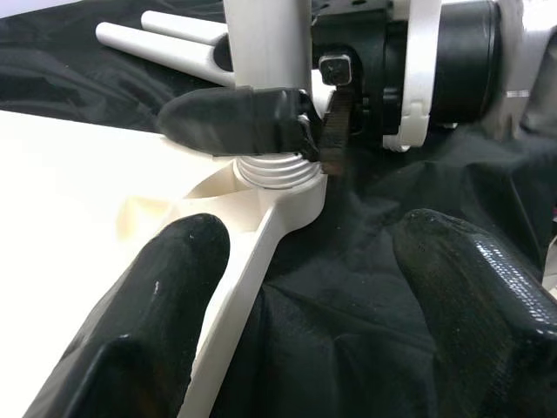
Query: Which is closer: the corner socket seen at <278, 170>, pixel <32, 50>? Answer in a sentence.
Result: Looking at the corner socket seen at <278, 170> and pixel <32, 50>, the camera sits closer to the corner socket seen at <278, 170>.
Query: Which is closer: pixel <433, 286>, pixel <212, 327>? Answer in a sentence.
Result: Looking at pixel <433, 286> and pixel <212, 327>, the camera sits closer to pixel <433, 286>.
Query: Which is closer: pixel <484, 298>, pixel <359, 47>? Answer in a sentence.
Result: Looking at pixel <484, 298> and pixel <359, 47>, the camera sits closer to pixel <484, 298>.
Query: Which is closer: pixel <277, 372>, pixel <262, 111>? Answer in a sentence.
Result: Looking at pixel <277, 372> and pixel <262, 111>, the camera sits closer to pixel <262, 111>.
Query: Any idea how far the corner socket seen at <278, 170> is from pixel <212, 327>? Answer in a sentence.
Result: Measured point to point, the corner socket seen at <278, 170> and pixel <212, 327> are 2.9 in apart.
Query: Pixel <32, 50> is how far from pixel <262, 111>? Answer in a sentence.
Result: The segment joining pixel <262, 111> and pixel <32, 50> has a length of 14.6 in.
